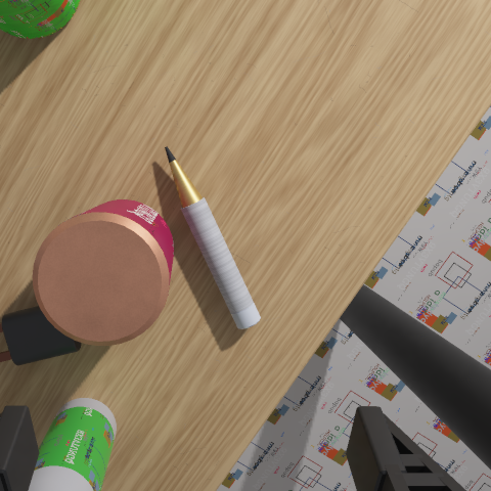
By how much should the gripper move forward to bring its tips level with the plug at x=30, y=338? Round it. About 20 cm.
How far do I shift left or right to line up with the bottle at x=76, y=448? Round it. I'd say 7 cm left.
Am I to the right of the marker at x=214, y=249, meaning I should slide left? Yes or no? No.
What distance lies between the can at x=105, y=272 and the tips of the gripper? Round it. 15 cm in a straight line.
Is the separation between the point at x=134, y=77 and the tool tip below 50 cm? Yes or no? Yes.
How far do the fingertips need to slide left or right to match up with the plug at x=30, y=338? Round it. For the plug at x=30, y=338: 12 cm left.
